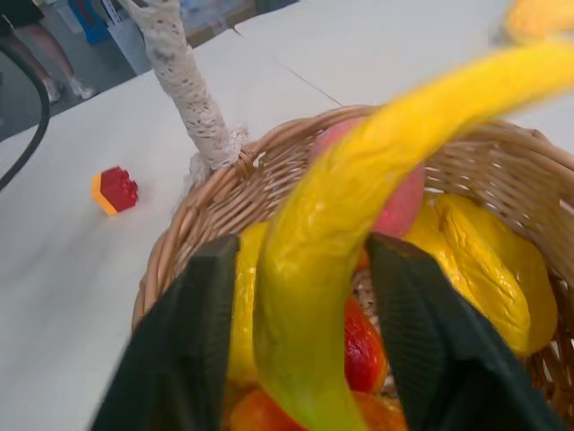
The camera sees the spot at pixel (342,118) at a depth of 20.3 cm.
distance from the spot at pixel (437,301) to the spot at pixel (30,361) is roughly 29.4 cm
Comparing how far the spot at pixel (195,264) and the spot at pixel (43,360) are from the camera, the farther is the spot at pixel (43,360).
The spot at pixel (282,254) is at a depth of 8.6 cm.
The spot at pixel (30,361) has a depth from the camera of 25.2 cm.
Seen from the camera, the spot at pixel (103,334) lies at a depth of 25.1 cm.
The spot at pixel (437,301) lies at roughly 6.7 cm from the camera.
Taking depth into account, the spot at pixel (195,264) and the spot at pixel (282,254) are 2.1 cm apart.
